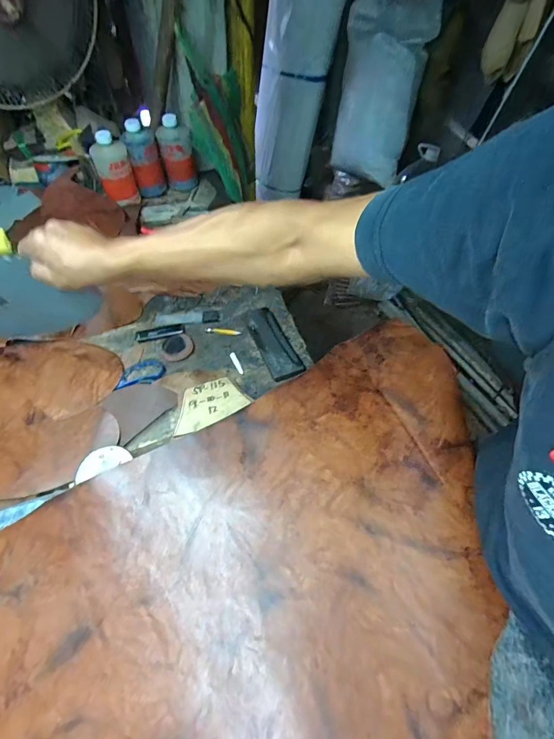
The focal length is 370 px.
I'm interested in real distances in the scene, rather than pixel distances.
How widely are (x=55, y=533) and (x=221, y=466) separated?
0.207m

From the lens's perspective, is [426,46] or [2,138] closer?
[2,138]

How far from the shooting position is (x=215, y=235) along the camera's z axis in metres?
0.375

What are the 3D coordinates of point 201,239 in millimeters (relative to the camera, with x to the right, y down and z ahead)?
(-78, -134, 380)

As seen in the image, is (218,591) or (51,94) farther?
(51,94)

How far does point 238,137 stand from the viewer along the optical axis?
0.955 m

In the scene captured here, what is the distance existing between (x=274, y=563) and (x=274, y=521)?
1.81 inches

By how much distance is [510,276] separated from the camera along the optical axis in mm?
203

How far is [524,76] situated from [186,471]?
162.1 cm

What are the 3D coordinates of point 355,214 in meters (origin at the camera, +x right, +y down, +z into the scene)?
(0.062, -0.121, 0.289)

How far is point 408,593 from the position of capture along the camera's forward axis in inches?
16.16

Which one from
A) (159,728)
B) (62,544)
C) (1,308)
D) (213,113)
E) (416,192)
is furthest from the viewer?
(213,113)

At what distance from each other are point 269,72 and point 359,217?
173.0 cm

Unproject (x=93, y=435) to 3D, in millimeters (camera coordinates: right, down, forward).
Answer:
(-265, 96, 532)

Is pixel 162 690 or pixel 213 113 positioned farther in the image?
pixel 213 113

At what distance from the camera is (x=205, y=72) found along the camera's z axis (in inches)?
31.82

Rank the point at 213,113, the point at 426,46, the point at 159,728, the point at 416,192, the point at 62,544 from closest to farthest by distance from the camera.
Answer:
the point at 416,192 < the point at 159,728 < the point at 62,544 < the point at 213,113 < the point at 426,46

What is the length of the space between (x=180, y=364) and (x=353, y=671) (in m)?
0.462

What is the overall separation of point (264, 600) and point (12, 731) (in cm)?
26.8

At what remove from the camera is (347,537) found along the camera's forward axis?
446mm

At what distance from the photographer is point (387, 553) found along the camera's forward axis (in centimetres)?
43.3

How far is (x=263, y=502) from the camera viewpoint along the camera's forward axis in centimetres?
47.0

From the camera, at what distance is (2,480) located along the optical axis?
0.490 meters
